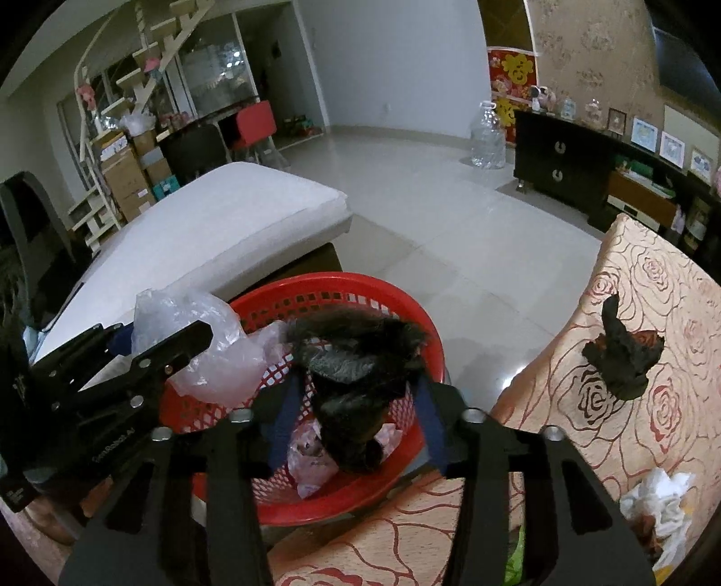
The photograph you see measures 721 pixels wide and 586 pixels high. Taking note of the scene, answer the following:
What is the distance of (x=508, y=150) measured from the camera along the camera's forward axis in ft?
4.781

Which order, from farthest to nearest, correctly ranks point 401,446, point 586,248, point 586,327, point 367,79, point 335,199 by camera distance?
point 367,79
point 586,248
point 335,199
point 586,327
point 401,446

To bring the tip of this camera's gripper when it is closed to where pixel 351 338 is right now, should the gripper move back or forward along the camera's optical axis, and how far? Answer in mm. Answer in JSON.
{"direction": "back", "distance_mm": 21}

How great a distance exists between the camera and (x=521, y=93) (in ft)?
3.614

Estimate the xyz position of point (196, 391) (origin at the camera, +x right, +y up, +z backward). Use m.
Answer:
(-0.104, -0.060, -0.149)

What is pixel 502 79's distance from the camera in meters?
1.135

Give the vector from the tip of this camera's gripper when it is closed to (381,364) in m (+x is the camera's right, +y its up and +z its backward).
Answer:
(0.007, 0.012, 0.030)

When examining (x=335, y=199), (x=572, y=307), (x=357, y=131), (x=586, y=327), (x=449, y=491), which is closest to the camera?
(x=449, y=491)

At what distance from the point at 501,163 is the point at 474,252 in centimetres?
96.9

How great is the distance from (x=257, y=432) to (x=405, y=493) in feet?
0.483

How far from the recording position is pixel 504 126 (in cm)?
136.0

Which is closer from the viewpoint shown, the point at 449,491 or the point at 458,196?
the point at 449,491

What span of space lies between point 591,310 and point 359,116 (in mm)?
3091

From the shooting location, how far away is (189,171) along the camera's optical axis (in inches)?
70.52

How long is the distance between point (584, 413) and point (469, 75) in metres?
2.063

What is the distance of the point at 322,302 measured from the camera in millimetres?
261

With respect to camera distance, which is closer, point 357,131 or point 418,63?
point 418,63

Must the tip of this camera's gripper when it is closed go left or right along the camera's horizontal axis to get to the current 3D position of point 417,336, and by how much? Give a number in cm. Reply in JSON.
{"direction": "right", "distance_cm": 2.2}

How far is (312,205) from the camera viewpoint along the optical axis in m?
0.461

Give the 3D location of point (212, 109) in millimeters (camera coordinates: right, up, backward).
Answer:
(-1687, 2170, -2344)

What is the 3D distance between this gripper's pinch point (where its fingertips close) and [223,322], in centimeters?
9.4

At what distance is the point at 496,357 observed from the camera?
637 mm

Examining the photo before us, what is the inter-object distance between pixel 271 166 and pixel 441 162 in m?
1.623

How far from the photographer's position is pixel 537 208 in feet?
3.469

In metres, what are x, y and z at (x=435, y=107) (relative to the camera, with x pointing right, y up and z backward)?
(0.614, 1.492, -1.767)

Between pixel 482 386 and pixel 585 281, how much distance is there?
0.572 metres

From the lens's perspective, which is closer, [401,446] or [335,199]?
[401,446]
